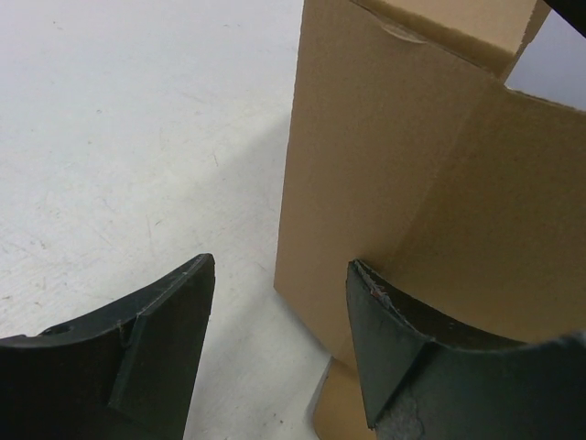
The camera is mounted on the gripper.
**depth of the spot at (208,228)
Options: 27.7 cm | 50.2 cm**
27.7 cm

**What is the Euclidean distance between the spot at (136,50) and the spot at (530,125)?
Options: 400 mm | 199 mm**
400 mm

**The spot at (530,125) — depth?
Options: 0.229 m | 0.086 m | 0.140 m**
0.086 m

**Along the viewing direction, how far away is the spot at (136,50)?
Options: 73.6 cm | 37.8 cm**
37.8 cm

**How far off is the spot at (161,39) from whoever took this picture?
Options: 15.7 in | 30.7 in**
15.7 in

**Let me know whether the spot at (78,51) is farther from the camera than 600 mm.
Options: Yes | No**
No

